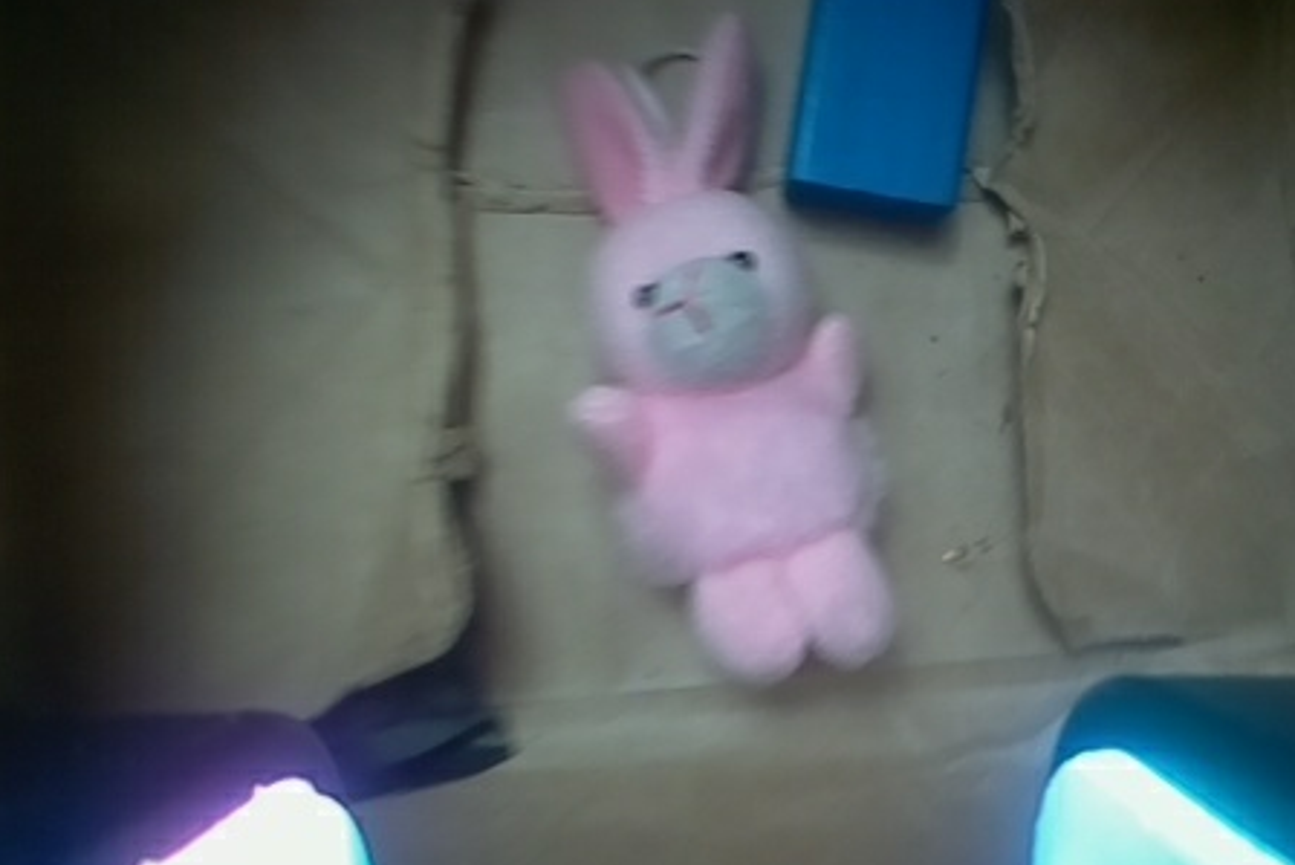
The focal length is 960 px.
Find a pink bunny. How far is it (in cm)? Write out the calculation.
Position in the image: (726, 429)
Edges: (574, 415), (848, 322)
Apparent size = sqrt((848 - 574)^2 + (415 - 322)^2) = 289 px
Physical size: about 4.6 cm
Depth = focal length * physical size / apparent size = 960 * 4.6 / 289 = 15.3 cm
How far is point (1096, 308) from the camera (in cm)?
17.2
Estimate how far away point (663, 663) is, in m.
0.173
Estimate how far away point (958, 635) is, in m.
0.175
